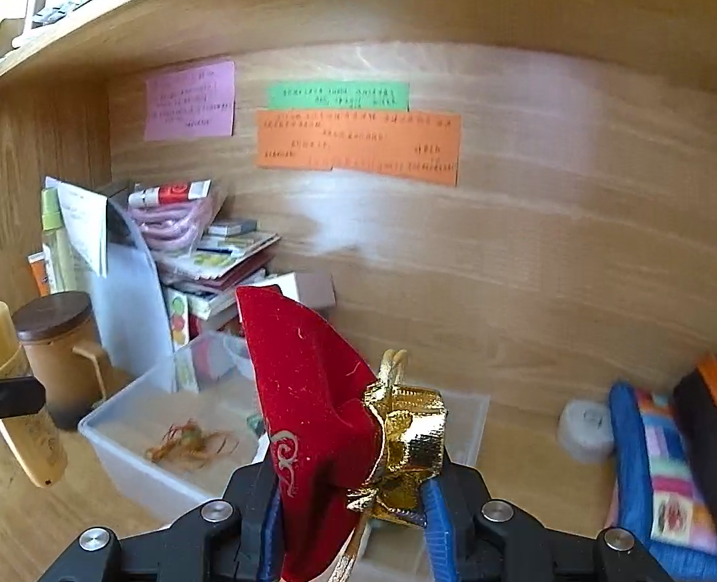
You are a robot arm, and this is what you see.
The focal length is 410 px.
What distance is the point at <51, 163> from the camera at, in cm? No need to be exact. The camera is 40 cm from the point at <51, 163>.
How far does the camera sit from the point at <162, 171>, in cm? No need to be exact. The point at <162, 171> sits about 47 cm away.
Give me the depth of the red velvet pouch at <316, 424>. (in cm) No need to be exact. The camera is 8 cm from the red velvet pouch at <316, 424>.
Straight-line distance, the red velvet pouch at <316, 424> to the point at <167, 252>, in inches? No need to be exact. Looks like 14 in.
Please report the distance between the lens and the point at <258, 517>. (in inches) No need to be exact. The camera is 3 in from the point at <258, 517>.
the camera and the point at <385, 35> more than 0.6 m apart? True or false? False.
